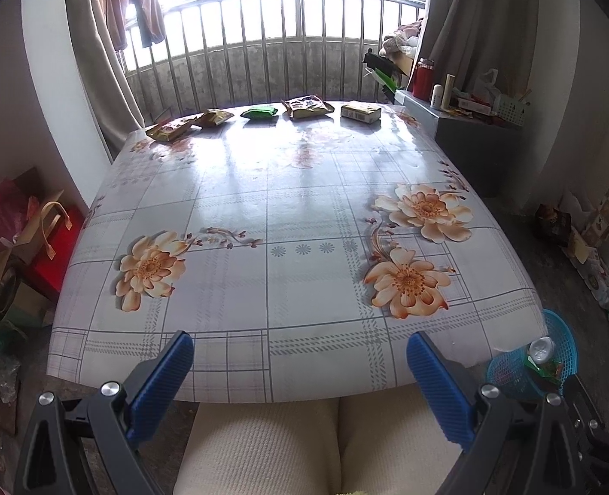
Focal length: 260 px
> Depth reading at the spot at pixel 325,239? In centimetres, please. Leave out the unit.
28
> In the actual world, the spot at pixel 298,415 is how far from the spot at pixel 372,326? In centimetres, please. Leave out the unit.
10
> Is distance camera to the table near 254,283 smaller than 20 cm?
No.
